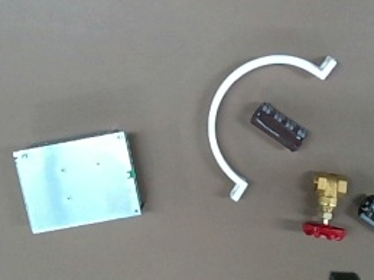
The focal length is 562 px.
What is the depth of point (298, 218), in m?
0.677
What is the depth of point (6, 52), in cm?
66.0
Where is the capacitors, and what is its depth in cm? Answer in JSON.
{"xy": [283, 124], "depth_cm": 64.0}
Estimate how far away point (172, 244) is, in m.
0.683
